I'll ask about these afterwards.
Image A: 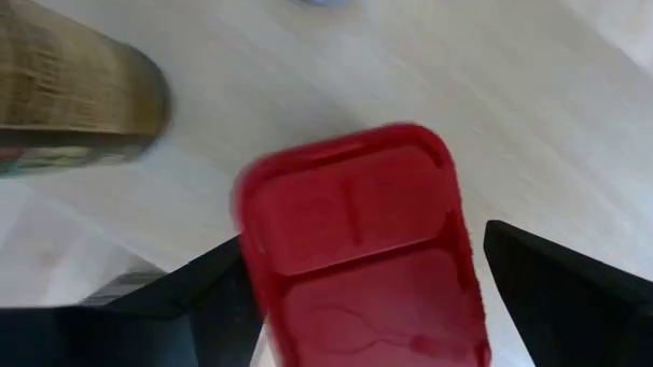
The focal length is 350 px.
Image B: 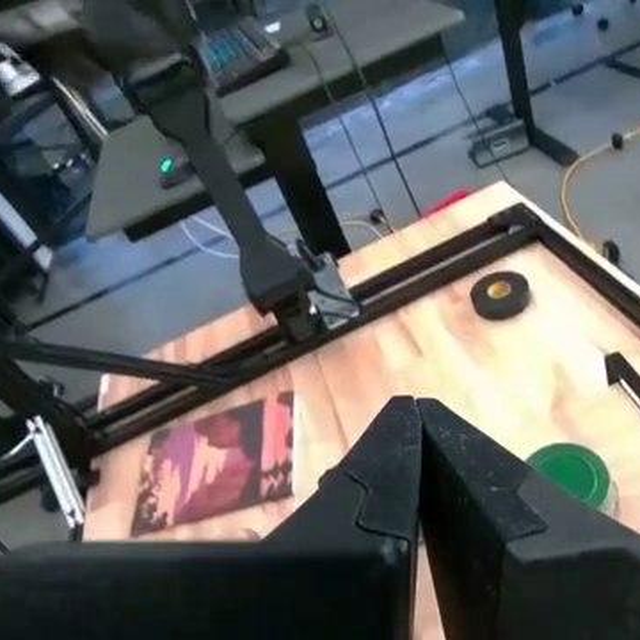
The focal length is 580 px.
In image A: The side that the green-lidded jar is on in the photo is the left.
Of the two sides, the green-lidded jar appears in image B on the right.
